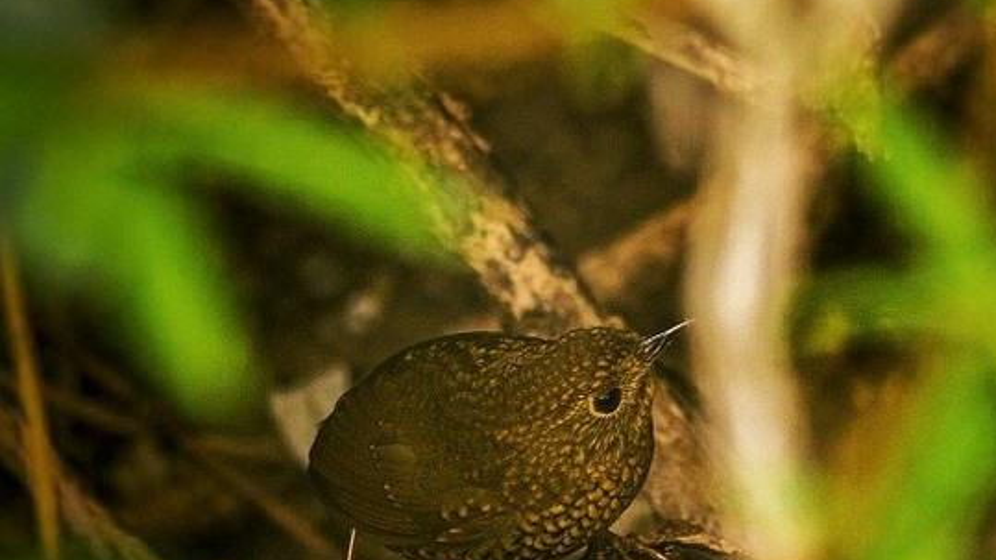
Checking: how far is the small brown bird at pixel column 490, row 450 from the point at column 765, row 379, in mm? 68 millimeters.
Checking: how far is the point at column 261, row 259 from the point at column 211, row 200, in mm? 17 millimeters.
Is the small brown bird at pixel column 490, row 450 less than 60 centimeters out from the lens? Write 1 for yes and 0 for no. 1
